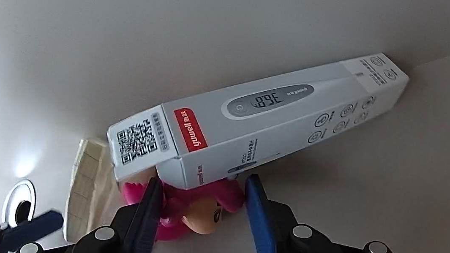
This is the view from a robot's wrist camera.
The white thermometer box measures 35 mm across.
In this image, the depth of the white thermometer box is roughly 93 mm.
A straight line from the white thermometer box located at (255, 122) to the pink toy located at (200, 207) would be 53 mm long.
